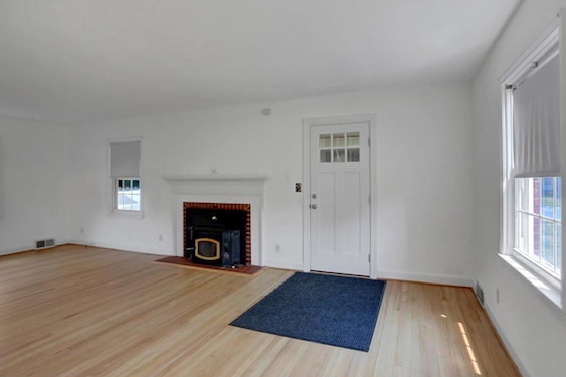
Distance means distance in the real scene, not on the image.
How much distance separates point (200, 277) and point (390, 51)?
11.6 ft

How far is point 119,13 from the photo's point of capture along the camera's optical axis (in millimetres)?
2202

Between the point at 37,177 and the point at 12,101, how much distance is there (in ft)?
6.68

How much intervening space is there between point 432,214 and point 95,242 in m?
6.19

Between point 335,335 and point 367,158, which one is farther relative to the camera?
point 367,158

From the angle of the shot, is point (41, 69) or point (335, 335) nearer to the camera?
point (335, 335)

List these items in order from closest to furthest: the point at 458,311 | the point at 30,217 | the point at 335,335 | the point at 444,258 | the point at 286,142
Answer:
the point at 335,335 < the point at 458,311 < the point at 444,258 < the point at 286,142 < the point at 30,217

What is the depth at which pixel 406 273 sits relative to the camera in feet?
13.2

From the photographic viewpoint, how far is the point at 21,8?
84.1 inches

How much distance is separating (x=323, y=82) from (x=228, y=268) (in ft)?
9.55

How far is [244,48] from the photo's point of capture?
2.82m

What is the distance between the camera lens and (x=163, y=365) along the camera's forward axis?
7.25 feet

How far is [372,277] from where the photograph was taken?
4.10 meters

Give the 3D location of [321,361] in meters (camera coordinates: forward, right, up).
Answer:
(2.25, 0.28, -1.24)

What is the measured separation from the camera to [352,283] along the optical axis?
3945mm

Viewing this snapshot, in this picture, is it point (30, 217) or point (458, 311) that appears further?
point (30, 217)

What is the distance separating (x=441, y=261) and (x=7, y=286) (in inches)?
214

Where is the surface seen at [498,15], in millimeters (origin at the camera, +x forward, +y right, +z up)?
(2263, 1560, 1253)

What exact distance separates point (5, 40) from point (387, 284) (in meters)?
4.59

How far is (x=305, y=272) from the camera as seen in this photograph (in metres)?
4.41

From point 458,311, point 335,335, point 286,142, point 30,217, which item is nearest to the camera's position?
point 335,335

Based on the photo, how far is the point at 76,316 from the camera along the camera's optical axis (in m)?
3.02

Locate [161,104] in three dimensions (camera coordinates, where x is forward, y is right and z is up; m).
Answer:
(4.82, -1.88, 1.31)
